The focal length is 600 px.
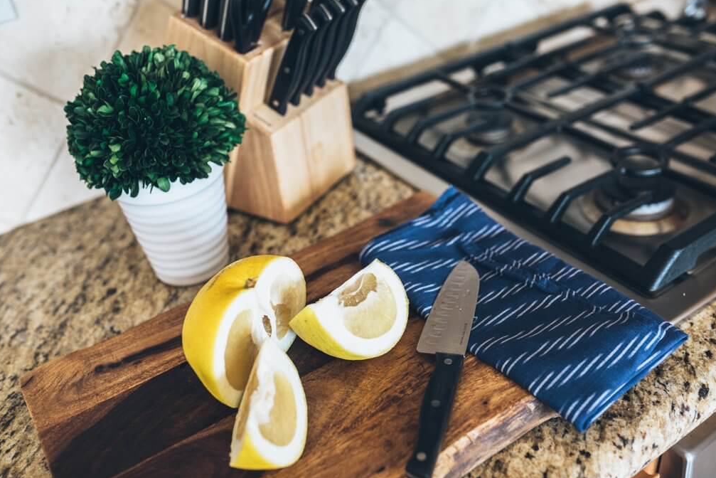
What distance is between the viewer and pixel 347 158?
89cm

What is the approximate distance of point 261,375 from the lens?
1.64 feet

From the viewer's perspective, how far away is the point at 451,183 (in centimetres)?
84

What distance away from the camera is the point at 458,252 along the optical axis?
0.70 m

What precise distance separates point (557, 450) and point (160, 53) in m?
0.55

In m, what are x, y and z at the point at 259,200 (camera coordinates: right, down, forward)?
(-0.14, -0.05, 0.82)

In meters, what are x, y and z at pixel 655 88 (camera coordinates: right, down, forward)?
(0.53, -0.27, 1.06)

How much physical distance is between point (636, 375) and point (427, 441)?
20cm

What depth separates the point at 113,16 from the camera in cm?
80

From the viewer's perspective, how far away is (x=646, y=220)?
74 centimetres

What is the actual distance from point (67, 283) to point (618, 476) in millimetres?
656

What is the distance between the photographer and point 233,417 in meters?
0.53

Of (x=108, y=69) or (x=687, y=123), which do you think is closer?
(x=108, y=69)

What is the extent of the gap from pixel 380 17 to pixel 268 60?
0.39 m

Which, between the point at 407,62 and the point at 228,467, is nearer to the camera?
the point at 228,467

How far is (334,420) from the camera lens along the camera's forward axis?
0.52 metres

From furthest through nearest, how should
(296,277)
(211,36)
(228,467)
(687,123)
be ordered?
(687,123) → (211,36) → (296,277) → (228,467)

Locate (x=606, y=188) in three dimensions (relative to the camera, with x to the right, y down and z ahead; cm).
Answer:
(32, -7, 77)

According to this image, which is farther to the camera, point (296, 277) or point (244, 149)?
point (244, 149)

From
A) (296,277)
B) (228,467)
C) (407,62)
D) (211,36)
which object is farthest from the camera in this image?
(407,62)

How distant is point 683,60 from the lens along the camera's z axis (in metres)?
1.15

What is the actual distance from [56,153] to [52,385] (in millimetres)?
375

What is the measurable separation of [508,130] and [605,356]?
487mm
